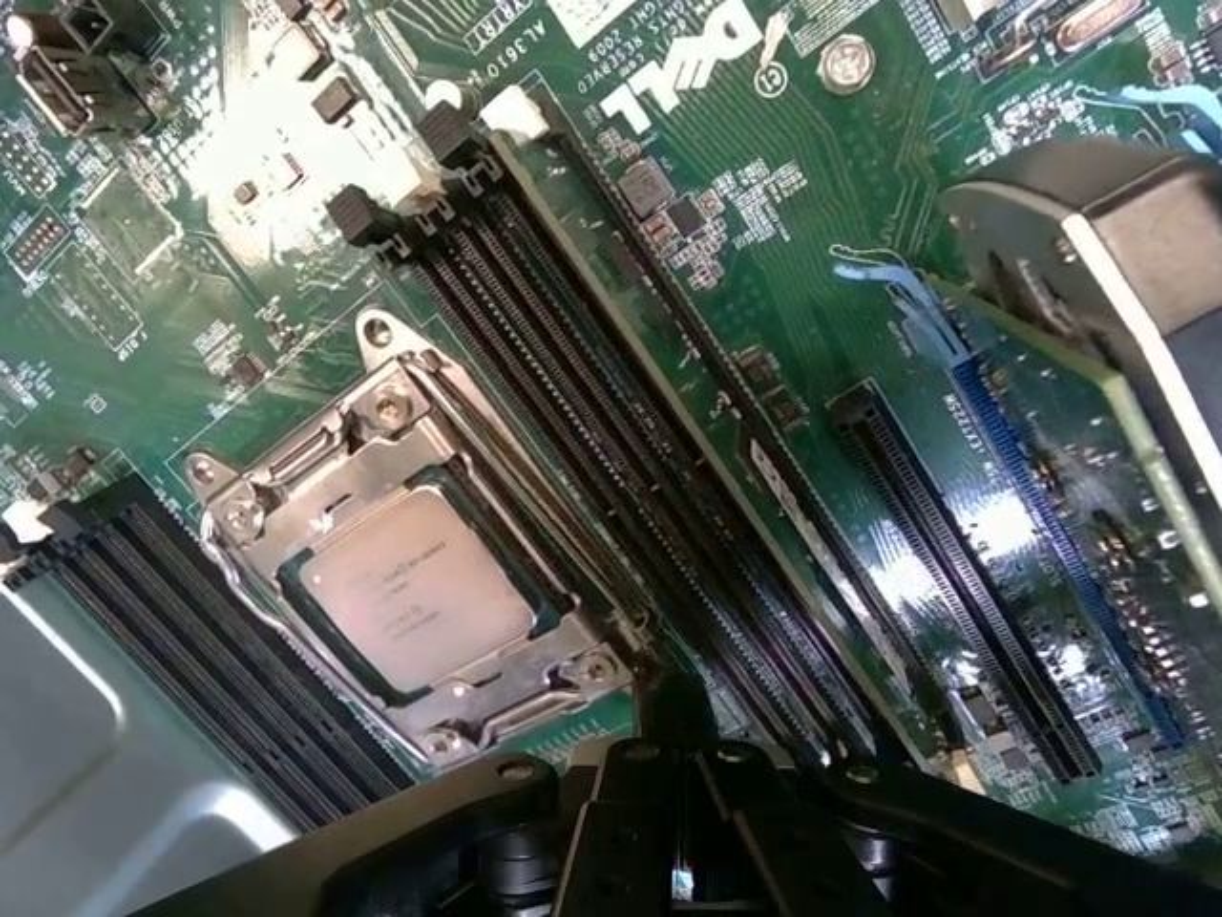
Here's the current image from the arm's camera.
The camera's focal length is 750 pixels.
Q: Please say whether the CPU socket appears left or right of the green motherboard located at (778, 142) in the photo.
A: left
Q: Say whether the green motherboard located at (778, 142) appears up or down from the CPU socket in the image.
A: up
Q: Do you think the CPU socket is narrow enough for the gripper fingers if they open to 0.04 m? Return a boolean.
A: False
